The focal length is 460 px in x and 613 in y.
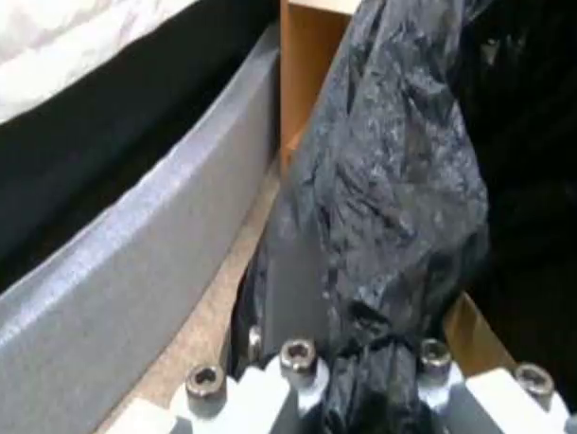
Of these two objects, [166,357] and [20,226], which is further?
[166,357]

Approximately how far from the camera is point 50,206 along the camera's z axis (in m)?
0.487

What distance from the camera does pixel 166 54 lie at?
0.601 meters

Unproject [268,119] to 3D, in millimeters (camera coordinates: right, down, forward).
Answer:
(-38, -134, 862)

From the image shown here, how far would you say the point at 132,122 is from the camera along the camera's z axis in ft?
1.853

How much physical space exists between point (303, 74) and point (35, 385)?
1.962 ft

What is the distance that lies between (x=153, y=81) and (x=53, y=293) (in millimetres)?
230

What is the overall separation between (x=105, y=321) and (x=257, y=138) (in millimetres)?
380

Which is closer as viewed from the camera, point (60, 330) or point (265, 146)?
point (60, 330)

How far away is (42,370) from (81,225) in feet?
0.407

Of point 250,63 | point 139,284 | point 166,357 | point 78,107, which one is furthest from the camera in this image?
point 250,63

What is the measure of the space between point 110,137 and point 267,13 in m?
0.392

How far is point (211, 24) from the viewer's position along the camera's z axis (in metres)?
0.685

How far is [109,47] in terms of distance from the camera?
19.72 inches

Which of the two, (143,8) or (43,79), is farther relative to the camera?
(143,8)

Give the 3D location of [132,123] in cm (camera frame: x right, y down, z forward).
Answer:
(-18.9, -8.4, 56.5)

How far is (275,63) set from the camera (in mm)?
852

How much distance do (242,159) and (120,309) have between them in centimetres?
29.8

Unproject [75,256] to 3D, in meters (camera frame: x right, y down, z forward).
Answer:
(-0.231, 0.032, 0.497)

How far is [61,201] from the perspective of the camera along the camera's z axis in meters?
0.496

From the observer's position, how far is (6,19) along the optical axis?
384 mm

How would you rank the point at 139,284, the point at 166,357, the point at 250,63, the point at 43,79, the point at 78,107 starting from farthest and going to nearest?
the point at 250,63, the point at 166,357, the point at 139,284, the point at 78,107, the point at 43,79

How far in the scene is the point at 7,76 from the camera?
0.401 meters
